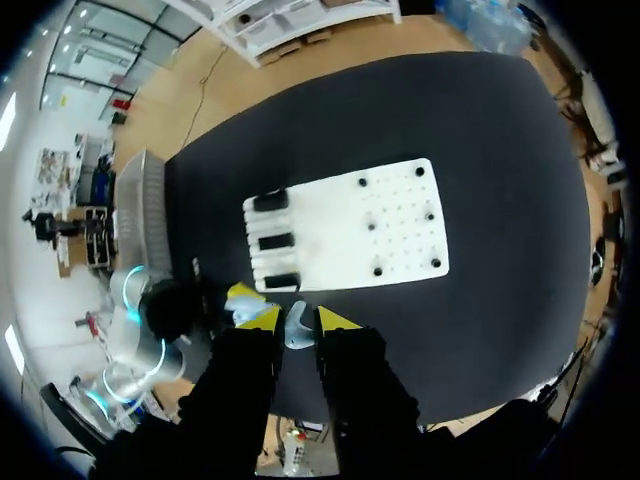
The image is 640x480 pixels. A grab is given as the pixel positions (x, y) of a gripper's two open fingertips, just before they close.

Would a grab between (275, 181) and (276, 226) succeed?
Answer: Yes

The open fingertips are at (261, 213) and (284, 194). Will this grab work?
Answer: No

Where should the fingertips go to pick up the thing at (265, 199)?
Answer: [[274, 188], [278, 218]]

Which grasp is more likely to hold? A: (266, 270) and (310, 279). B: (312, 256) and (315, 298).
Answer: A

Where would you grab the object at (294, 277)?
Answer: [[285, 266], [289, 291]]

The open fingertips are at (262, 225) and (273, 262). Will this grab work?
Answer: Yes

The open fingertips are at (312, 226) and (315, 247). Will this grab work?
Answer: No

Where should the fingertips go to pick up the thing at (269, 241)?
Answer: [[280, 227], [284, 254]]

